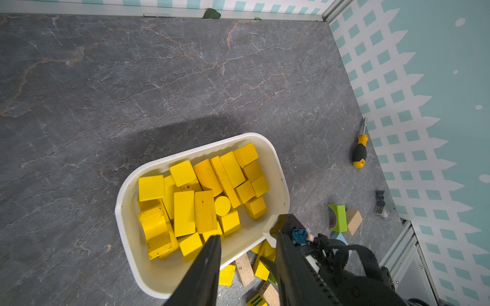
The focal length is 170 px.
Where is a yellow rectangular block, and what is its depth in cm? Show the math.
Location: (184, 217)
Edge pixels: (174, 214), (194, 213)
Span in the image = √((194 − 174)² + (214 − 213)²) = 20 px
Physical span ≈ 2.9 cm
Depth = focal length × physical span ÷ span in the image = 170 × 2.9 ÷ 20 = 24.6 cm
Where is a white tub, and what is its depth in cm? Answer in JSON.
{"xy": [159, 275], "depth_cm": 22.7}
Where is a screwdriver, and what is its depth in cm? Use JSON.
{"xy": [359, 152], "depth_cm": 49.9}
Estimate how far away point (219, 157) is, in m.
0.30
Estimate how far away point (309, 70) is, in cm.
49.5
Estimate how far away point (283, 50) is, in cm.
46.2
